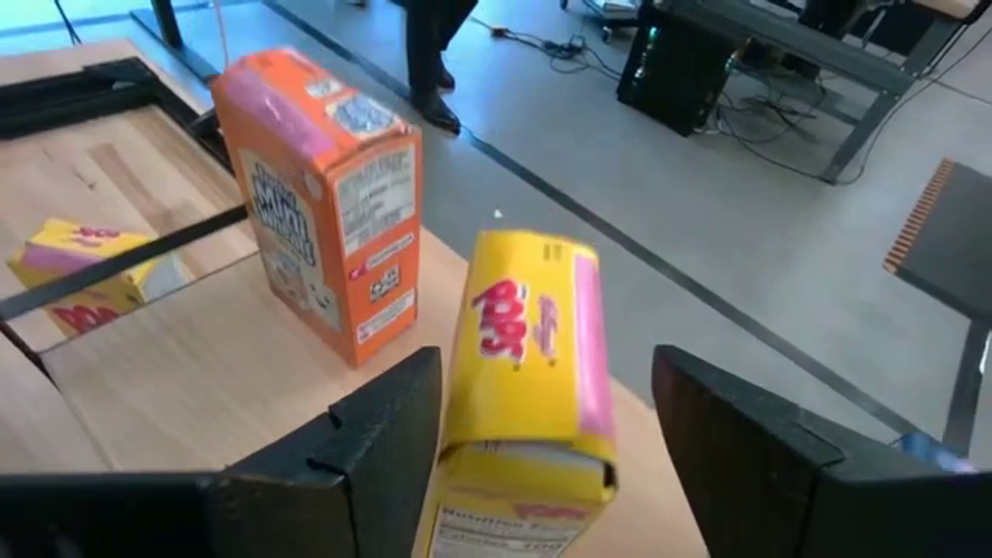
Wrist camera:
The depth of the orange box at pixel [321, 148] is 17 cm.
For alignment with the orange box at pixel [321, 148], the direction of travel is left.
Centering the claw on the yellow box at pixel [524, 475] means moving it 1 cm to the left and 2 cm down.
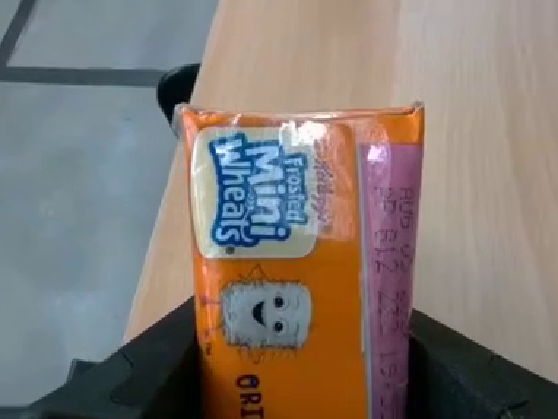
The depth of the orange cereal box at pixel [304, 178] is 7 cm.
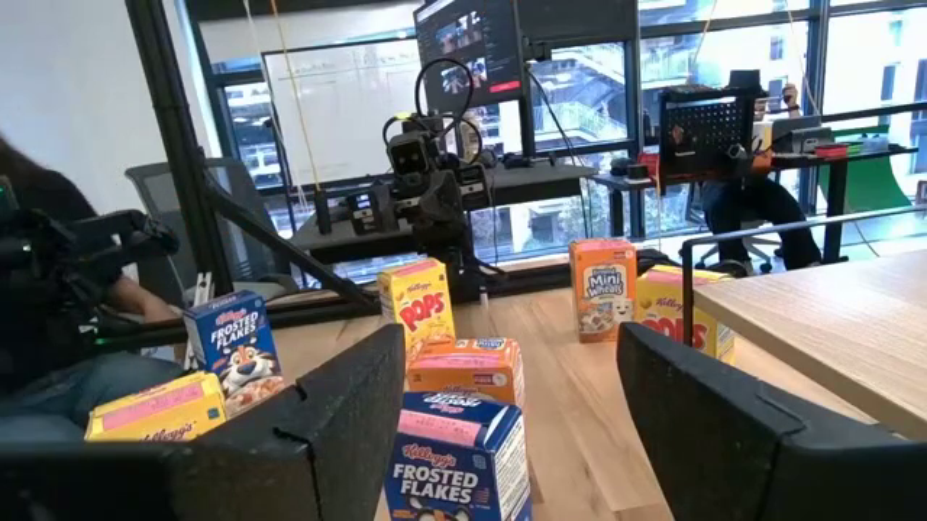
The depth of the yellow cereal box at pixel [175, 410] is 30 cm.
